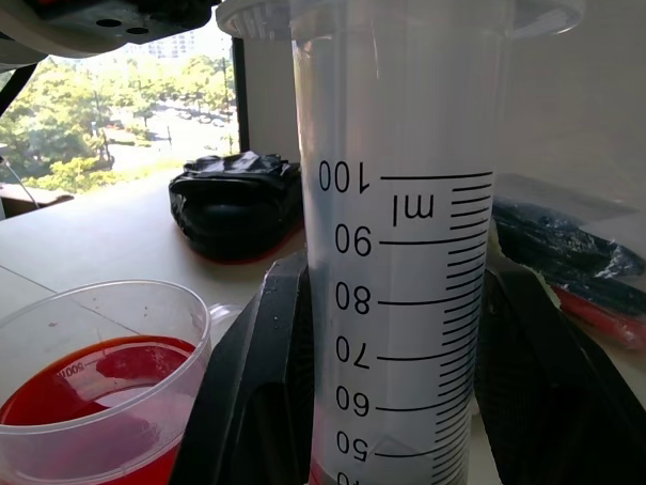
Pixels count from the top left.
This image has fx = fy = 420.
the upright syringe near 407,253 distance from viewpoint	6.5 centimetres
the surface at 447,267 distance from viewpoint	6.7 centimetres
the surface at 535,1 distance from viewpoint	6.1 centimetres
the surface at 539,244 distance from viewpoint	37.1 centimetres
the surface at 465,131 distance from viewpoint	6.2 centimetres
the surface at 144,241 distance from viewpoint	52.1 centimetres
